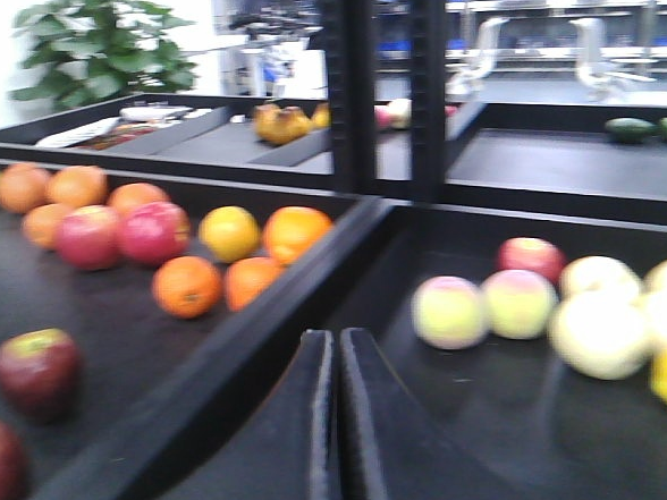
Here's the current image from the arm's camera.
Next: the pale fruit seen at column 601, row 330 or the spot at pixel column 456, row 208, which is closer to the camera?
pale fruit seen at column 601, row 330
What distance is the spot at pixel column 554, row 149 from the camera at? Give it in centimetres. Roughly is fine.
131
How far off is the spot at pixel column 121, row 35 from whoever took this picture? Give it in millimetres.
2684
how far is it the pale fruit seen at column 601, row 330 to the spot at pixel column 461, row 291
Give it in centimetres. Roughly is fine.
14
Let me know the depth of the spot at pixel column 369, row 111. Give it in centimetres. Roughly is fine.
88
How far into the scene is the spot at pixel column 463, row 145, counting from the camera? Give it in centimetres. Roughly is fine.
129
